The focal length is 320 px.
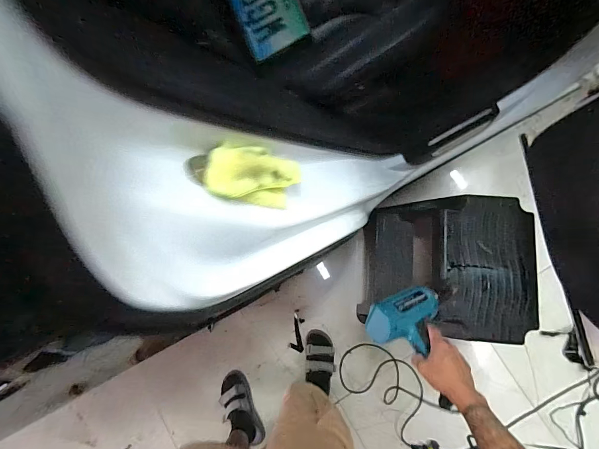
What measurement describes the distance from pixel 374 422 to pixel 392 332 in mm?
792

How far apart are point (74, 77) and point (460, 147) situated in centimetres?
98.2

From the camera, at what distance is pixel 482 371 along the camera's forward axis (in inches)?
47.37

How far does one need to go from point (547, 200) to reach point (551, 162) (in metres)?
0.09

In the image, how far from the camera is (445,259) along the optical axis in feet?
2.82

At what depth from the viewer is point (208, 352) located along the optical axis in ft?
4.05

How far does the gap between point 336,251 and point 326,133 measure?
59.7cm

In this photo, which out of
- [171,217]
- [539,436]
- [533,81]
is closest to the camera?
[171,217]

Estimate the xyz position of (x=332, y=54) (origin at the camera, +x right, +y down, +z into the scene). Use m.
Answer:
(0.075, -0.382, 0.714)

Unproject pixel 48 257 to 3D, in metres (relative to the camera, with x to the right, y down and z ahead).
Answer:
(-0.234, 0.031, 0.296)

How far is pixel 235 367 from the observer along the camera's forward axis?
1.21 metres

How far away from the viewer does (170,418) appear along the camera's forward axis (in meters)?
1.21

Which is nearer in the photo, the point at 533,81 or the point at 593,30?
the point at 593,30

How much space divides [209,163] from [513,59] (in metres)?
0.84

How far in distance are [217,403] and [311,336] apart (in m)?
0.42

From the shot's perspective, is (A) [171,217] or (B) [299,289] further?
(B) [299,289]

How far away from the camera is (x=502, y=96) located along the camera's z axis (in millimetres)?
865

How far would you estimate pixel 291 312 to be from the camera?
1234 mm

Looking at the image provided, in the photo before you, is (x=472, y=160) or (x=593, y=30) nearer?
(x=593, y=30)

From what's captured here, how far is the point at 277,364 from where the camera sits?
3.954 feet

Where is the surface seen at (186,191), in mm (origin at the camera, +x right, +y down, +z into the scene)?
(-133, -39, 374)

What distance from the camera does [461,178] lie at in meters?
1.25

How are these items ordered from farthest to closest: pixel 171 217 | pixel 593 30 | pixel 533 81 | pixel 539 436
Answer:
pixel 539 436 → pixel 533 81 → pixel 593 30 → pixel 171 217
